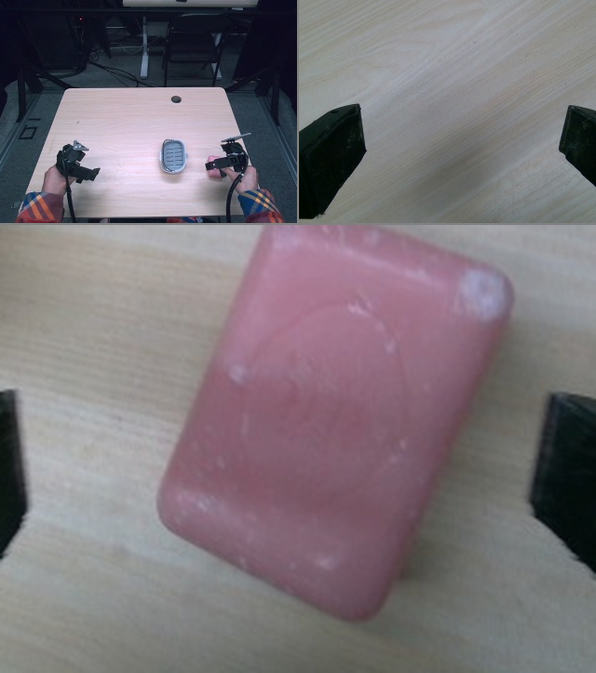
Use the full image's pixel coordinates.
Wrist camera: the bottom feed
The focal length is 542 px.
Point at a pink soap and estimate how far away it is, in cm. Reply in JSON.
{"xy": [334, 412], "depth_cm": 10.6}
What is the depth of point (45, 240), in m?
0.16
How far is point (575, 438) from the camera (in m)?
0.08
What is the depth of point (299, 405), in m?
0.11
